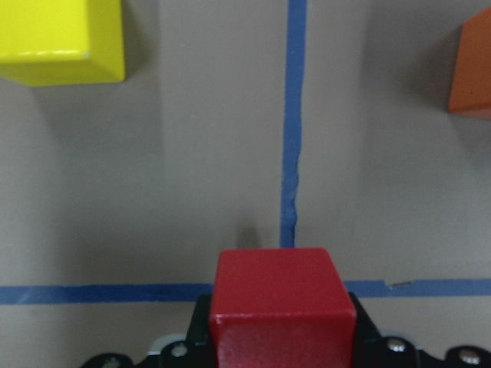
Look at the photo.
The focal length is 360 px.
Q: Is the separation between the block at pixel column 284, row 313 and the tool tip below 0.08 m? True or false?
A: True.
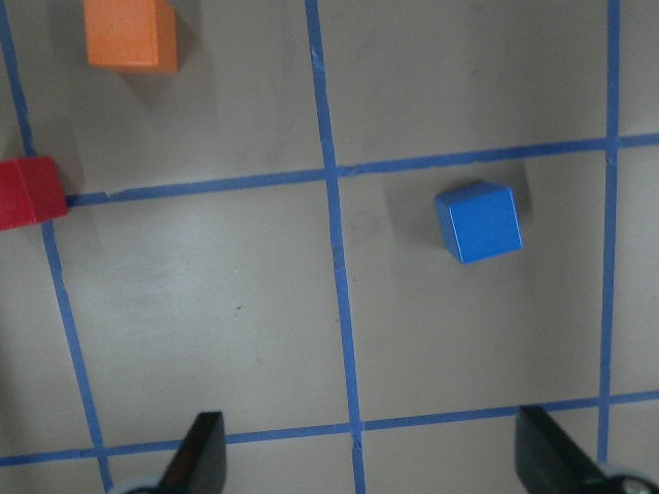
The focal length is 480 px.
Q: Is the separation between the red block and the tool tip below 0.2 m? True or false?
A: False.
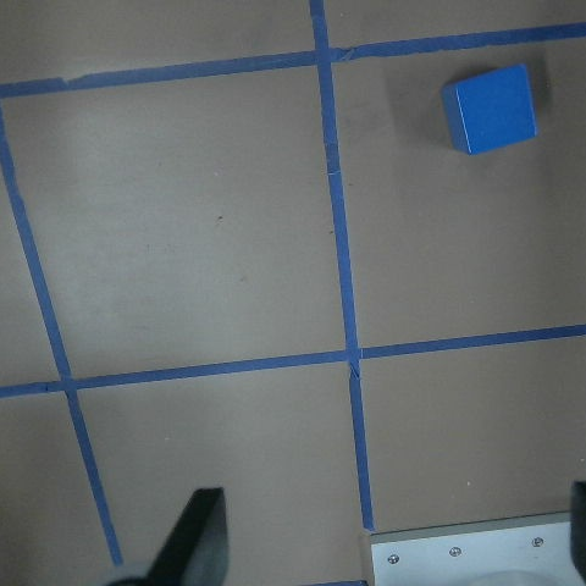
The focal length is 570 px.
Q: Is the separation between the block and the tool tip below 0.2 m? True or false?
A: False.
